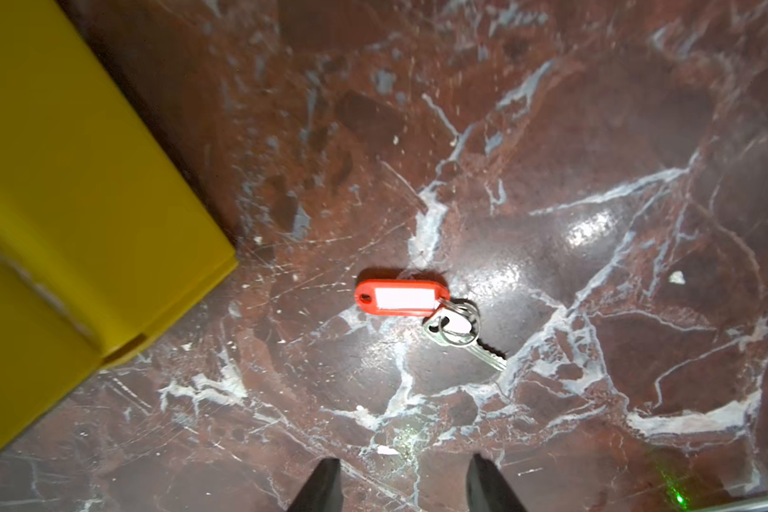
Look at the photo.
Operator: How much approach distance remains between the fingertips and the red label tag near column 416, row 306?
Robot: Approx. 8.3 centimetres.
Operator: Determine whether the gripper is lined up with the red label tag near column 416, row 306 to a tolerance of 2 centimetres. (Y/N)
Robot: Y.
